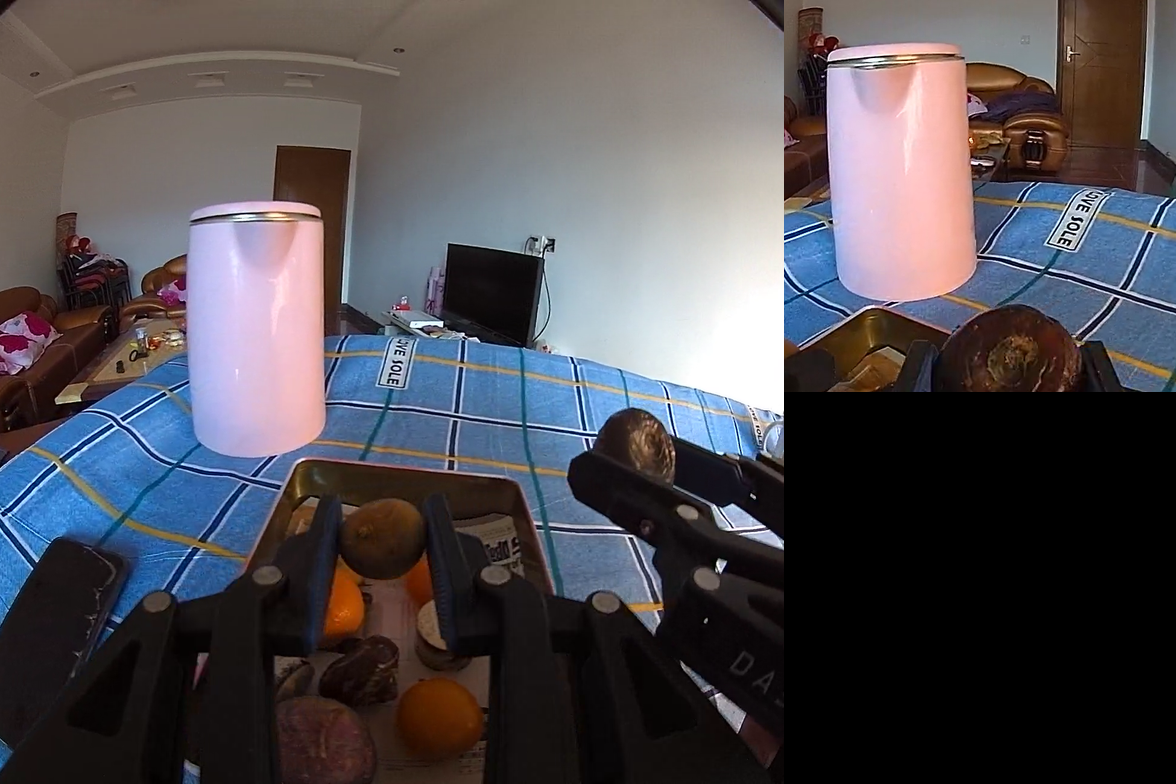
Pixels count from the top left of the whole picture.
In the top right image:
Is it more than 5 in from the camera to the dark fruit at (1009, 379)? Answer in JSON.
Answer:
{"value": false}
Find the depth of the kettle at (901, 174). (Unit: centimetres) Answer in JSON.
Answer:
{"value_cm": 35}
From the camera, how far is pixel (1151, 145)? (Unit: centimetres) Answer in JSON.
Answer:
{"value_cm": 421}
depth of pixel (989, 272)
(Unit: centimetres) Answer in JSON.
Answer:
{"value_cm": 42}
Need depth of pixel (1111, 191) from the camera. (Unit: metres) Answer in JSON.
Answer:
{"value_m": 0.48}
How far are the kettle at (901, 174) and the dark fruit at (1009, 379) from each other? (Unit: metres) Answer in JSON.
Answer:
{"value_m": 0.27}
